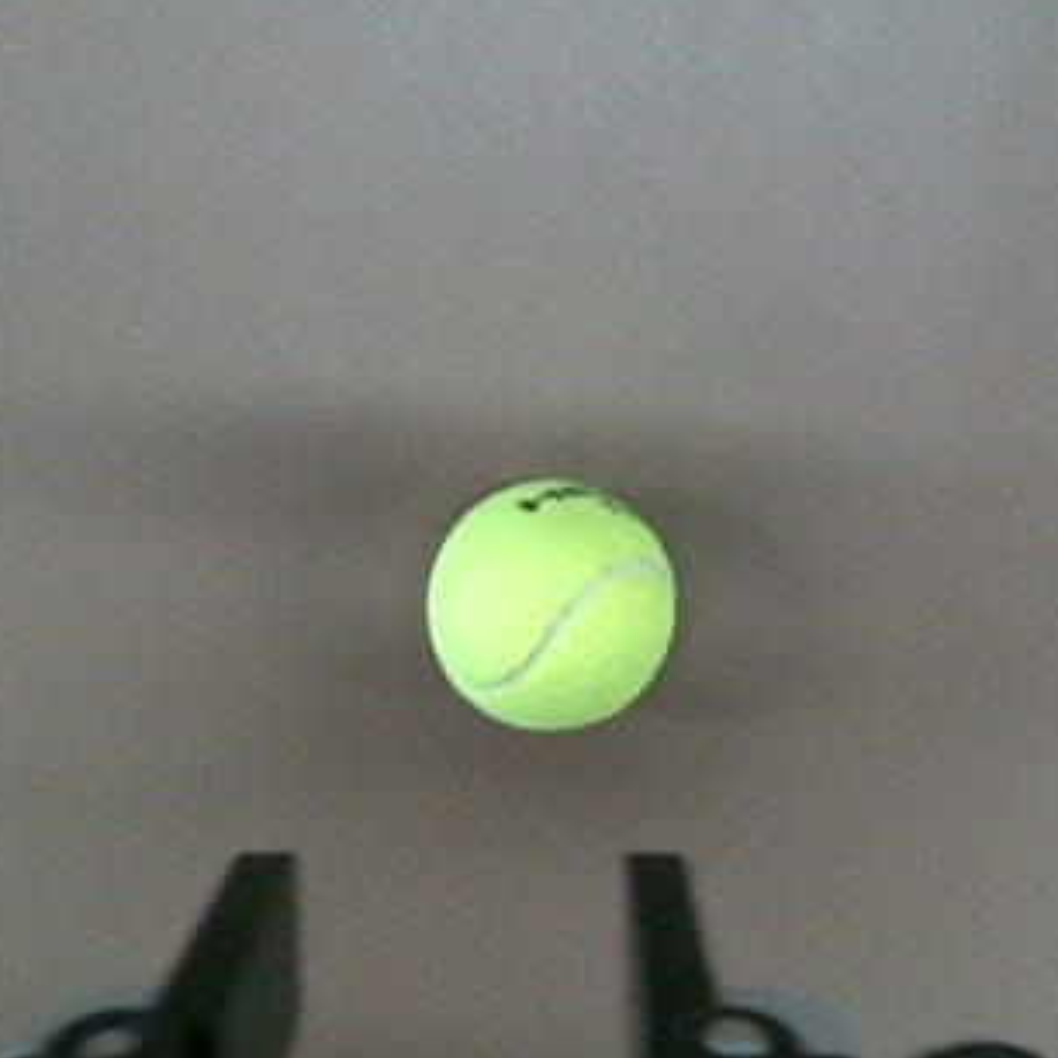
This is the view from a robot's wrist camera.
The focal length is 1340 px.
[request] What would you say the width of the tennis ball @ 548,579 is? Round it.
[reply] Approximately 6 centimeters.
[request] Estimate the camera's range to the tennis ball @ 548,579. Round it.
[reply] Approximately 35 centimeters.
